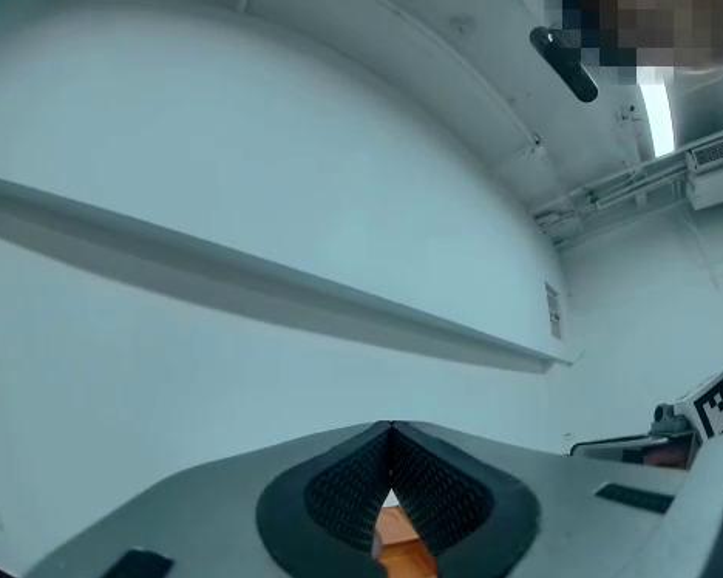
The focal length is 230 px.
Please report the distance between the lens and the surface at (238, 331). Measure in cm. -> 74.4 centimetres
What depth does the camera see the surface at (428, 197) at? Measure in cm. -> 121.0 centimetres
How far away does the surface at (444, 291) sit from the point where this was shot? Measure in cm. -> 105.9 centimetres
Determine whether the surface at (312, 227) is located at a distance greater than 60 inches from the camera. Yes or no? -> No
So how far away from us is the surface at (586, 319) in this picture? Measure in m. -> 1.994 metres
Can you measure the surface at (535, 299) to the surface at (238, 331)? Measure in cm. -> 207.9 centimetres
